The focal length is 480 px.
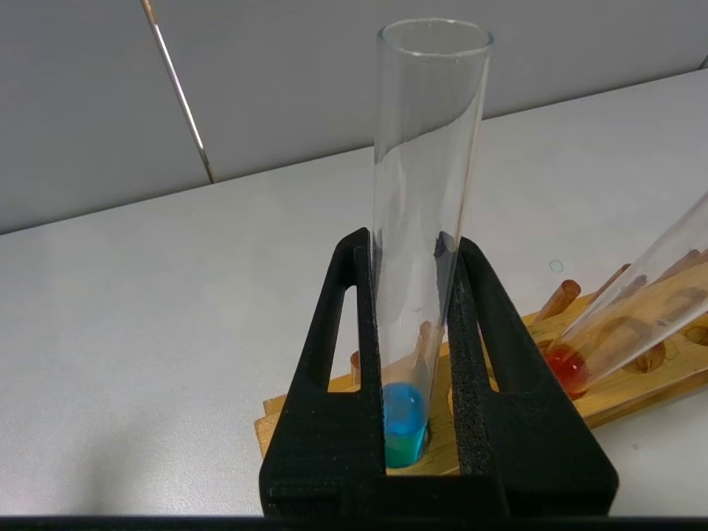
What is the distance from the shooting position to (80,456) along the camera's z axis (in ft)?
0.765

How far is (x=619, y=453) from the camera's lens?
0.230m

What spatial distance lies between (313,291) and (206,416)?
8.8 centimetres

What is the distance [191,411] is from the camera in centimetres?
24.4

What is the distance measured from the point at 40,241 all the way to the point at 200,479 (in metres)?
0.186

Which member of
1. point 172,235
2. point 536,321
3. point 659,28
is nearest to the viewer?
point 536,321

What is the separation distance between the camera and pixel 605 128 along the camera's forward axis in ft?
1.144

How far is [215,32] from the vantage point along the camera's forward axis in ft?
0.792

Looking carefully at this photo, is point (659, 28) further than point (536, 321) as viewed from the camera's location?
Yes

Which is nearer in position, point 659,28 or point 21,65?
point 21,65

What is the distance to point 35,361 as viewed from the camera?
259 millimetres

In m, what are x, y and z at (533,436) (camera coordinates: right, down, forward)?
(0.027, 0.026, 0.072)

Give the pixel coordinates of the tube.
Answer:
[425,147]

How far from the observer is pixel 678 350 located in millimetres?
166

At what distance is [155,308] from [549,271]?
23.3 cm

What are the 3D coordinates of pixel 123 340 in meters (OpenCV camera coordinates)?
(-0.127, 0.042, 0.266)

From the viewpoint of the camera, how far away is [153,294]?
280 mm

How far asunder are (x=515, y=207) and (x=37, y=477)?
303 mm

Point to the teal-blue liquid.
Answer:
(405, 427)
